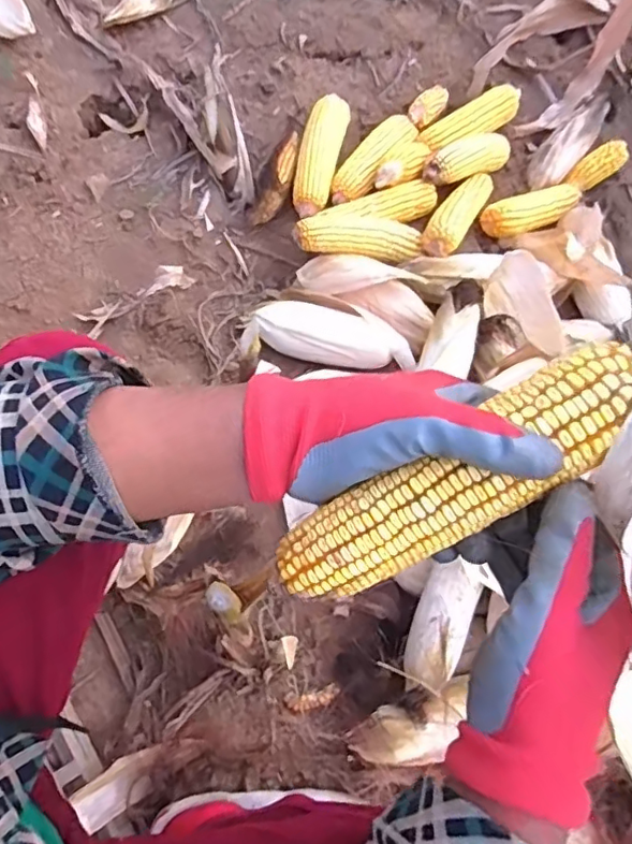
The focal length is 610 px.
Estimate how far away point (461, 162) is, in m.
0.884
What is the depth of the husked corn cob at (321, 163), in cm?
90.9
